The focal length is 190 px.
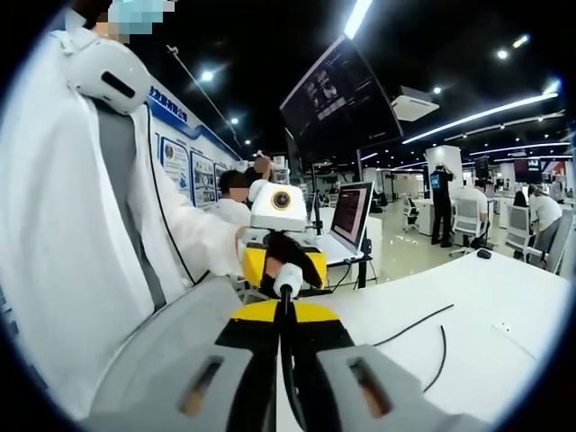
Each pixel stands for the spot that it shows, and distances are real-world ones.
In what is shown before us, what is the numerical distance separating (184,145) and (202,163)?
0.523 metres

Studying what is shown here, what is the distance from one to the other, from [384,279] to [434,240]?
1.793m

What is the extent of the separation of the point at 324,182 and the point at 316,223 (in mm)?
3207

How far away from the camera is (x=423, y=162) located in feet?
15.530

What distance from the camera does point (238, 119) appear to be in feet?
11.535

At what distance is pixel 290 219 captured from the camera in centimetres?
25.9

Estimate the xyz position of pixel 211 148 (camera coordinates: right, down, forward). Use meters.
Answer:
(-1.385, -1.212, 3.046)

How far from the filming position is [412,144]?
15.544ft

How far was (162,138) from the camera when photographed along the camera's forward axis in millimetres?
1686

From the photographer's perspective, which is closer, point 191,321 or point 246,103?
point 191,321

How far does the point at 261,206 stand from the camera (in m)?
0.256

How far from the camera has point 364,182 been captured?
611 mm

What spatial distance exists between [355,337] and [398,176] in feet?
18.901

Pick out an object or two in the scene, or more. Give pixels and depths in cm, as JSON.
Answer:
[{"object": "gland", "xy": [288, 280], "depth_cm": 13.4}]

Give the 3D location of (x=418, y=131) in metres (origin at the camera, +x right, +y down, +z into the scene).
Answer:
(3.406, -2.208, 3.702)

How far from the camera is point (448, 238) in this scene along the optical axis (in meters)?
2.566

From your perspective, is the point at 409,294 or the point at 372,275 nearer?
the point at 409,294

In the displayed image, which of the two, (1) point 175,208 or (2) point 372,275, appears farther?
(2) point 372,275
